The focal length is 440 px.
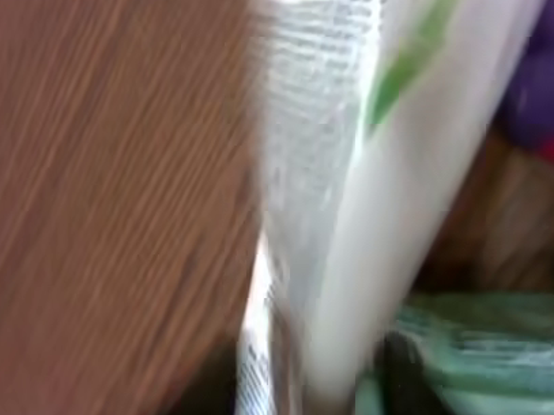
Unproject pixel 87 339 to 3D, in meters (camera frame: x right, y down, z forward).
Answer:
(-0.095, 0.066, 0.231)

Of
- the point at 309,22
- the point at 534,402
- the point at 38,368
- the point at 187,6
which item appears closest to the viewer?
the point at 534,402

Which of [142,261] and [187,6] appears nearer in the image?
[187,6]

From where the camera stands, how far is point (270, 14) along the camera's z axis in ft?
0.524

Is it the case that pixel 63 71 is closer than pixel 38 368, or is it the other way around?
pixel 63 71

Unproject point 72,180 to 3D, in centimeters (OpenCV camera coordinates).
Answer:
(-9.9, -1.3, 22.2)

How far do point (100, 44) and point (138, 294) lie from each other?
0.379 ft

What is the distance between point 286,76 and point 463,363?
0.353ft

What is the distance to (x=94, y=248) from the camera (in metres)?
0.220

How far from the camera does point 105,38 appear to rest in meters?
0.200

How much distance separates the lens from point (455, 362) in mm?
116

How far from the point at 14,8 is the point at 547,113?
0.824ft

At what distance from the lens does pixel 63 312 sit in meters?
0.238

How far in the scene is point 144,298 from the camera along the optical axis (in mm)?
208

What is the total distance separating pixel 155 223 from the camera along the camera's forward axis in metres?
0.199

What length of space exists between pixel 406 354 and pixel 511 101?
0.049m

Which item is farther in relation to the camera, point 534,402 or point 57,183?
point 57,183

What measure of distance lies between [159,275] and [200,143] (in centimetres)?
6.3

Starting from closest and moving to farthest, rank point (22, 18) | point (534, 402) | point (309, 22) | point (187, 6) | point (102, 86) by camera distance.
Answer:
1. point (534, 402)
2. point (309, 22)
3. point (187, 6)
4. point (102, 86)
5. point (22, 18)

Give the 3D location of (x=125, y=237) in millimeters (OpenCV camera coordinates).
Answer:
(-69, 14, 209)

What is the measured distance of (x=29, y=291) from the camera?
0.818 ft

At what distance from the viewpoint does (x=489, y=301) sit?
12.6cm

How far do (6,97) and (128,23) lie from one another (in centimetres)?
9.3
